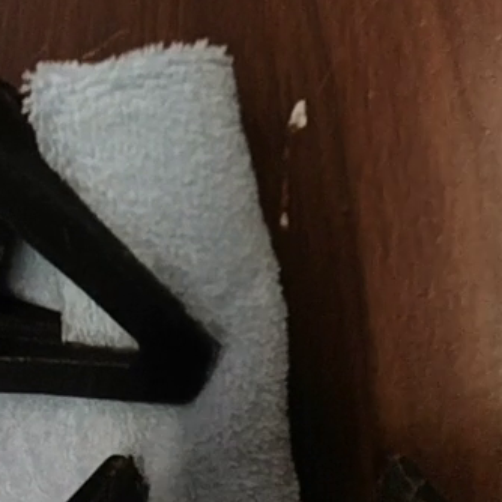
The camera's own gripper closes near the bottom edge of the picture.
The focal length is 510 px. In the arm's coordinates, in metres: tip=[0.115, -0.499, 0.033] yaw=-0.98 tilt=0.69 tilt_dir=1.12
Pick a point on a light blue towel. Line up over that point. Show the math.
Light blue towel: pixel (140, 131)
Spot straight below the gripper: (268, 475)
Error right in the picture ≈ -0.015 m
Error up in the picture ≈ 0.069 m
Picture right, in the arm's axes = (cos(yaw), sin(yaw)) = (cos(-0.98), sin(-0.98)) = (0.557, -0.830)
Picture up, in the arm's axes = (-sin(yaw), cos(yaw)) = (0.830, 0.557)
Move = error right * picture right + error up * picture up = -0.015 * (0.557, -0.830) + 0.069 * (0.830, 0.557) = (0.049, 0.051) m
Goal = tip + move = (0.115, -0.499) + (0.049, 0.051) = (0.164, -0.448) m
Length of the move = sqrt(0.049^2 + 0.051^2) = 0.071 m
Already lined up (within 0.02 m)? 0.071 >= 0.02, so no
